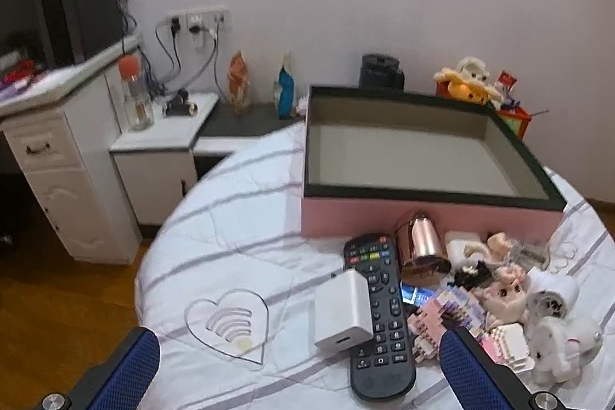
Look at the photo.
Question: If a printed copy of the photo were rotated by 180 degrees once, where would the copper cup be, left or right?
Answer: Left

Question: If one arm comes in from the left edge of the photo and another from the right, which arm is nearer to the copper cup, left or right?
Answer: Right

